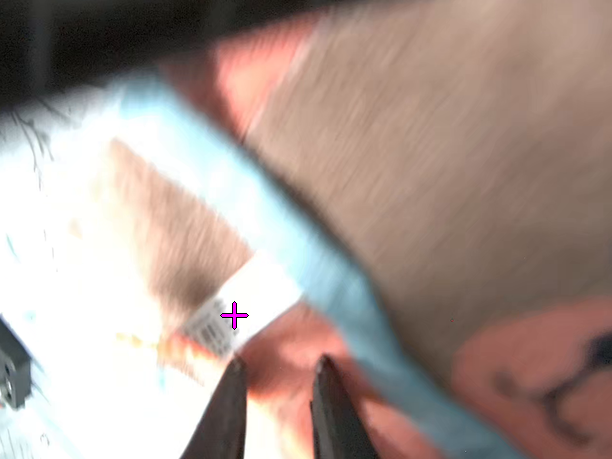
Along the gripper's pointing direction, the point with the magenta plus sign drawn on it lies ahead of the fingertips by 17 mm.
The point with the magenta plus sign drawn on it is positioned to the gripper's left.
